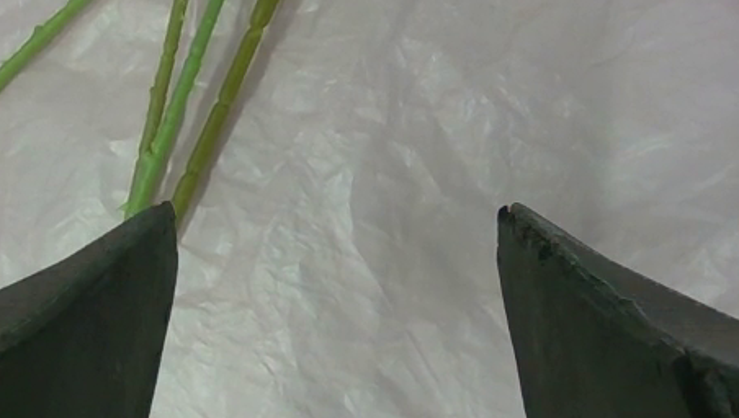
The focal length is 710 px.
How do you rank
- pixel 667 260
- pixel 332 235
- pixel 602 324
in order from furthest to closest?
pixel 332 235 > pixel 667 260 > pixel 602 324

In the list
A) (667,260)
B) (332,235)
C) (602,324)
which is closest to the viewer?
(602,324)

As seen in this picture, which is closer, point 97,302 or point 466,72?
point 97,302

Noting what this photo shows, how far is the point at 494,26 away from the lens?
22.3cm

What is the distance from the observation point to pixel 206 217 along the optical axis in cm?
23.6

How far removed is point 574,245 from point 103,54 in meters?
0.19

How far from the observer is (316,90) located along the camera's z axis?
23.2cm

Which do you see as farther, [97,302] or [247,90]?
[247,90]

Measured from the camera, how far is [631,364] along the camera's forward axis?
8.4 centimetres

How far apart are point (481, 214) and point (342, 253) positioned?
46 mm

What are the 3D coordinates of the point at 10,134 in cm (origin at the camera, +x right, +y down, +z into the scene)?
(-12.9, -2.7, 24.7)

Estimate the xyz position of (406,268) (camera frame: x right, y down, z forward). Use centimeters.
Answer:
(1.1, 1.8, 22.5)

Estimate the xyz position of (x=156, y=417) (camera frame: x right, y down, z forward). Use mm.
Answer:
(-70, 67, 235)

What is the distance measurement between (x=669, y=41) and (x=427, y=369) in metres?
0.12

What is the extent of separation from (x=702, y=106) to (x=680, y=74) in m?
0.01

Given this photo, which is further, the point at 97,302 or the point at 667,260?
the point at 667,260

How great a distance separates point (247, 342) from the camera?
9.13 inches

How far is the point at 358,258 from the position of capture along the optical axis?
228 millimetres

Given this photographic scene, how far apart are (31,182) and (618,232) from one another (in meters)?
0.20

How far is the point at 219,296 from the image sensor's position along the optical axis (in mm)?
234

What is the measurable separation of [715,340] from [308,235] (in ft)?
0.53

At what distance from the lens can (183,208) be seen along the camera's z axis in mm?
236

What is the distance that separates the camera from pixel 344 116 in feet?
0.76
